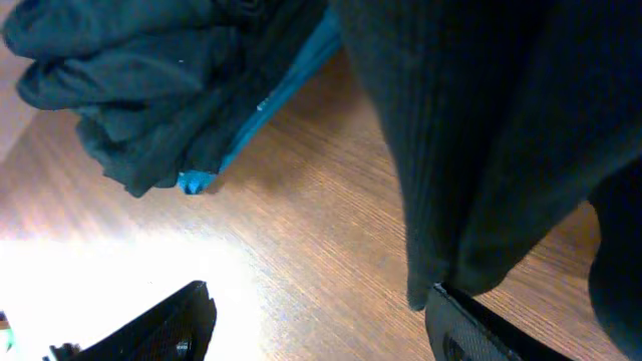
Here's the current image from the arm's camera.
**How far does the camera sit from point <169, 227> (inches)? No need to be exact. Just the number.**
14

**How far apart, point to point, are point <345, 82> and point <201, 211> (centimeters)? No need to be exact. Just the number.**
20

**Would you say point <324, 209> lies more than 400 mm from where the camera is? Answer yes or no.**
no

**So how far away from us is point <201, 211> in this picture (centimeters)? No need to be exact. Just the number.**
35

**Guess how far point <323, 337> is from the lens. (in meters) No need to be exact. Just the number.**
0.26

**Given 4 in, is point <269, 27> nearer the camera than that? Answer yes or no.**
no

